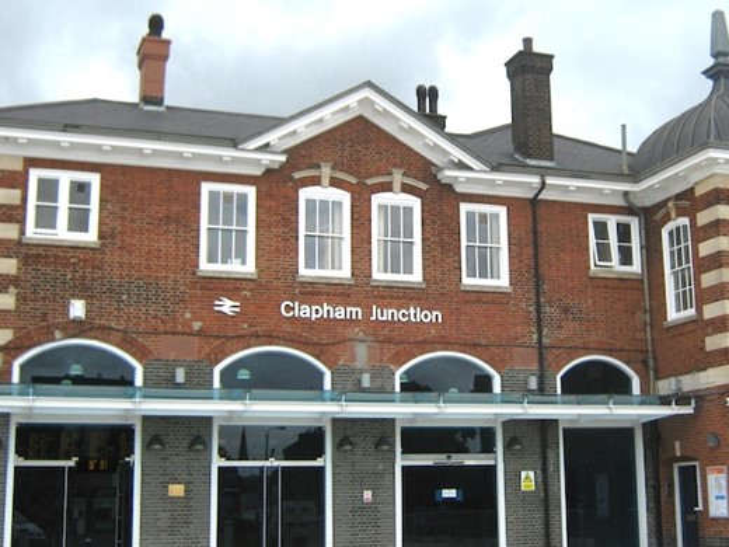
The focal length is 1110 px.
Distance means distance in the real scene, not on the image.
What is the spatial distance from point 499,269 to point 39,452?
381 inches

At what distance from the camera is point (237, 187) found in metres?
21.4

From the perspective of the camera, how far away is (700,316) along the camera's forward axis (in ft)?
72.0

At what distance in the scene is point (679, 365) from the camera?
22.6 metres

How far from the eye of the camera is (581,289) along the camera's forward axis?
23.3 m

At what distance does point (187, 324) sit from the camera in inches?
806

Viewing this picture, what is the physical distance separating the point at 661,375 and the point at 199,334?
9711 mm

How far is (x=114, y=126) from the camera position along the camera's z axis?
2108 cm

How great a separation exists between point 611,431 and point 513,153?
668cm

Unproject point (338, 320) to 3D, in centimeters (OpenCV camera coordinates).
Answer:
(-50, 91, 2142)

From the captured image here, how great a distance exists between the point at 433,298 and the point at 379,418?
281cm

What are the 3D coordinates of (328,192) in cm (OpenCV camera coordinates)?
(-70, -159, 2195)

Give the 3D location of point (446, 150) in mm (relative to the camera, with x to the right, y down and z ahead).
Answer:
(1673, -2503, 22541)

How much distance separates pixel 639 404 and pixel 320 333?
6452 mm

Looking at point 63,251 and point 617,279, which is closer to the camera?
point 63,251

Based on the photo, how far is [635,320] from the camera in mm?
23568

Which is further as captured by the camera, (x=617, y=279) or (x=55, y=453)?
(x=617, y=279)

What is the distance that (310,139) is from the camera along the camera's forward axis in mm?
22026

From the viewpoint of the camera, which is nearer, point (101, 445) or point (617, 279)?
point (101, 445)

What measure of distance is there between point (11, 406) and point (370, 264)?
7365mm

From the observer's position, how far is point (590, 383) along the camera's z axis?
23055mm
